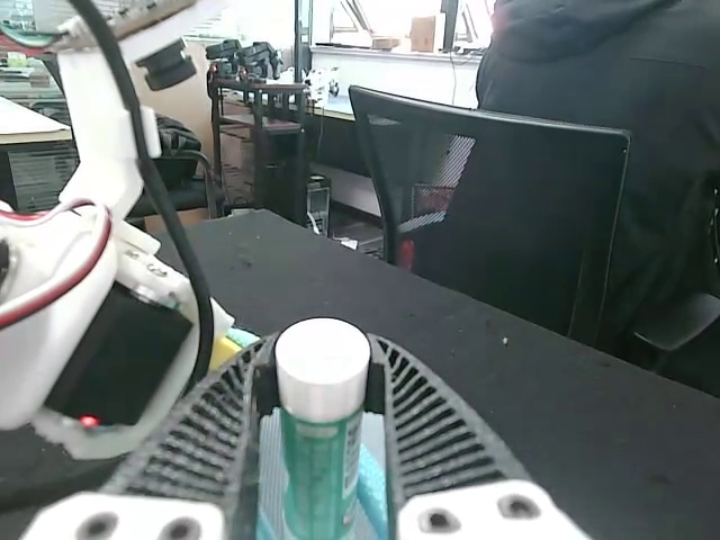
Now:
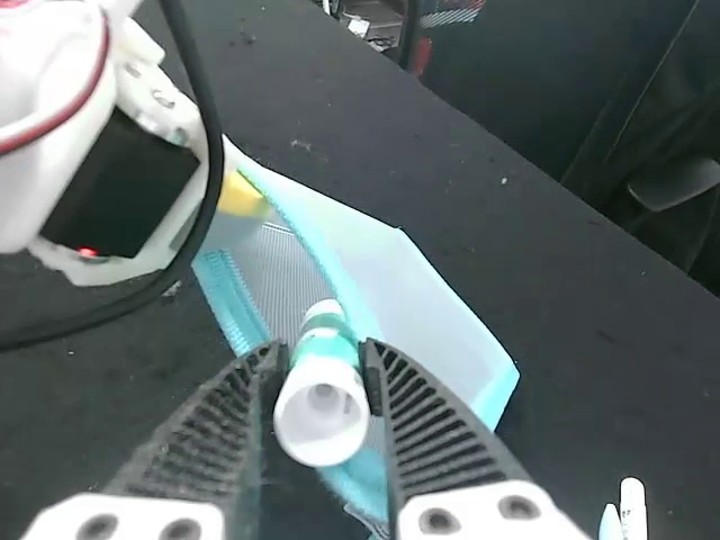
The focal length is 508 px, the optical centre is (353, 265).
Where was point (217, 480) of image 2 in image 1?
on the gripper
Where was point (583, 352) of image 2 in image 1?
[638, 501]
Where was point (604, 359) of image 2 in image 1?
[663, 505]
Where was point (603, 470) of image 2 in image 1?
out of view
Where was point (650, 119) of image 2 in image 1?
[630, 268]
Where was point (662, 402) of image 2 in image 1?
out of view
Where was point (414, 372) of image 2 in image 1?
on the gripper
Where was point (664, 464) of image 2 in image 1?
out of view
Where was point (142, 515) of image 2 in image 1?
on the gripper
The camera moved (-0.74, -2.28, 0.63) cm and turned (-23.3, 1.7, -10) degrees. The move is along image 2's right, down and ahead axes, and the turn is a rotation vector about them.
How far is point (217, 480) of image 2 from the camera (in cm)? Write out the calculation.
Same point in image 1: it moves with the camera, so can't triangulate
Depth ≈ 8.4 cm
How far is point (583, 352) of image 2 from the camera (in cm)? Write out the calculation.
Same point in image 1: (638, 501)
Lens distortion: small
Corrected for the turn = (638, 501) rotated by (23.3, -1.7, 10) degrees = (567, 317)
Disparity in y = 317 − 352 = -35 px
Pixels from centre = 317 − 265 = 52 px
Depth = (focal length × move down − pixels from centre × move ahead) / disparity = (508 × (-2.28) − 52 × 0.63) / (-35) = (-1158.24 − 32.76) / (-35) = -1191 / (-35) = 34.0 cm
